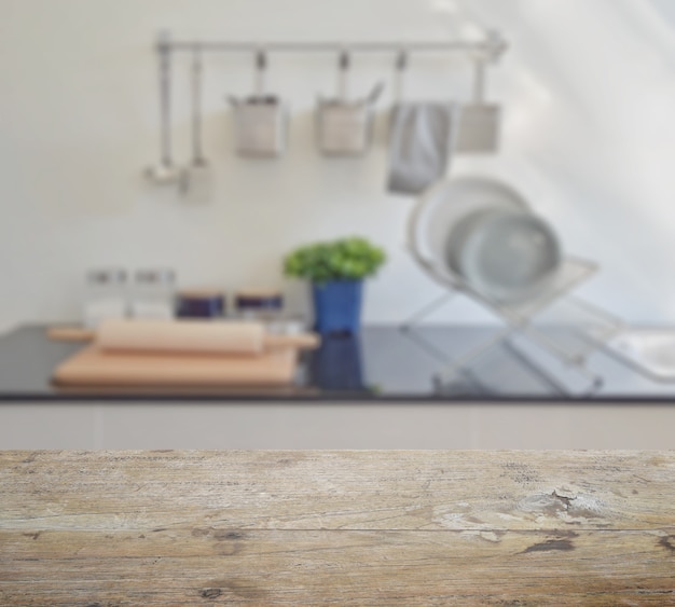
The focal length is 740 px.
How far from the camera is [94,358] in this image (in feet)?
4.46

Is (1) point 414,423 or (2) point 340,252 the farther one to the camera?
(2) point 340,252

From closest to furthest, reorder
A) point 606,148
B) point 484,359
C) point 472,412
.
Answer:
point 472,412
point 484,359
point 606,148

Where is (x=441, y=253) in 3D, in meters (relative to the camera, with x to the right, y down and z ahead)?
(0.21, -0.10, 1.52)

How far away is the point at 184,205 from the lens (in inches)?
69.9

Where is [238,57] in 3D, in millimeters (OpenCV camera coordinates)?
(-230, -574, 1729)

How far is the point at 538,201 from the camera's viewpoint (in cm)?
180

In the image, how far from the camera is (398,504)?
0.35 meters

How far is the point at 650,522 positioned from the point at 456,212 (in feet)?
4.05

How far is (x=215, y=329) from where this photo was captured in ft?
4.45

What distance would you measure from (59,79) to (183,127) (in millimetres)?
303

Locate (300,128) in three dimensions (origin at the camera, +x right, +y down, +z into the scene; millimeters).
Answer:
(-89, -416, 1762)

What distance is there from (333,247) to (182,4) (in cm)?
66

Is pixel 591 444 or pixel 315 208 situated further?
pixel 315 208

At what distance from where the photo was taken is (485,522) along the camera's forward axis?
1.11ft

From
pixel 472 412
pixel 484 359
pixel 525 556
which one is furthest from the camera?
pixel 484 359

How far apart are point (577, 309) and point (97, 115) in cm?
125

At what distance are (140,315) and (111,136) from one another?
1.48ft

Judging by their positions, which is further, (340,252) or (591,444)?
(340,252)

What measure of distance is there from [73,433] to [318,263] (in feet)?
2.13

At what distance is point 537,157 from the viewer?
179 cm

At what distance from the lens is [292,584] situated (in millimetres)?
295

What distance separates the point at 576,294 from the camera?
183 centimetres
